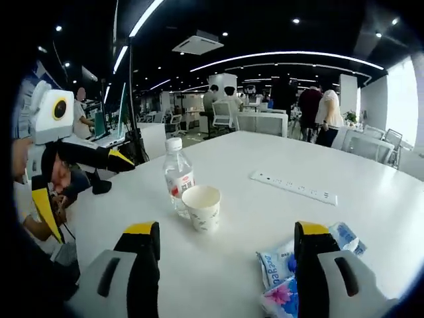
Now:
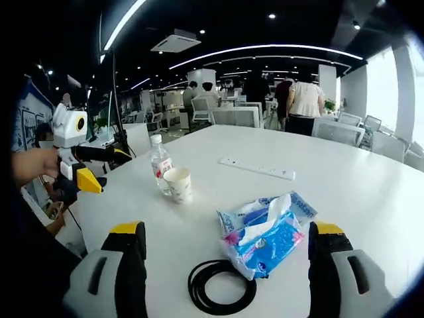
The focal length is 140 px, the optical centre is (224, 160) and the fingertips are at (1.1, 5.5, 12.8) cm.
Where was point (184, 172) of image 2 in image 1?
[212, 196]
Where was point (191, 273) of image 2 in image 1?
out of view
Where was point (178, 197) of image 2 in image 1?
[201, 226]
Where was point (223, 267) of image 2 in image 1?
out of view
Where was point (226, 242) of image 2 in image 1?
[273, 299]
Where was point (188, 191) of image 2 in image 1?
[215, 220]
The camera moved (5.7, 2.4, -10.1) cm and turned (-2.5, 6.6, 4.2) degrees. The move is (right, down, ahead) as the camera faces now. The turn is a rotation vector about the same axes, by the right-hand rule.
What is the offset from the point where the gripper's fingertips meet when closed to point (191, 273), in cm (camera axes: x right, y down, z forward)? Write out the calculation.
In image 1: out of view, so can't triangulate
Depth ≈ 16.9 cm
Right of the camera ≈ -5.3 cm
Down from the camera ≈ 18.5 cm
Offset = (right, down, depth) - fingertips = (-5.3, 18.5, 16.9) - (1.1, 5.5, 12.8) = (-6.4, 13.0, 4.1) cm
Would the fingertips close on that exact spot? no
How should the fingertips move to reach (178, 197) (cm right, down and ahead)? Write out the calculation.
In image 1: (201, 226)
Lens distortion: too large to triangulate
Depth ≈ 34.8 cm
Right of the camera ≈ -12.0 cm
Down from the camera ≈ 9.6 cm
Offset = (right, down, depth) - fingertips = (-12.0, 9.6, 34.8) - (1.1, 5.5, 12.8) = (-13.1, 4.1, 22.0) cm
Would the fingertips close on that exact spot? no
